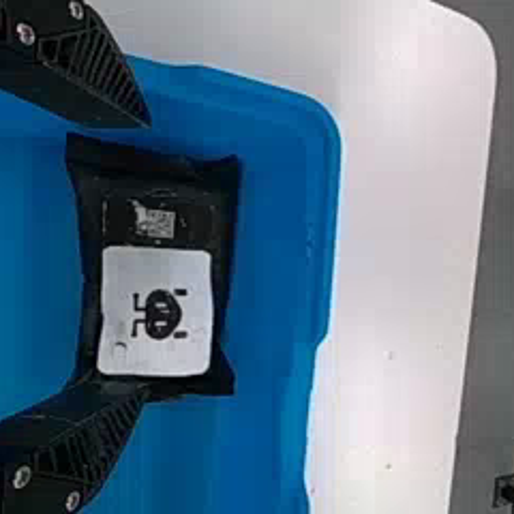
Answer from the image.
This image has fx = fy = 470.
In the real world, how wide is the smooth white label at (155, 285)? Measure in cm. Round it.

approx. 5 cm

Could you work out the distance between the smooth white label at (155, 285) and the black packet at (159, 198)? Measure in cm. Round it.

approx. 4 cm

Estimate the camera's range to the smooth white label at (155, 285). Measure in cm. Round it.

approx. 23 cm

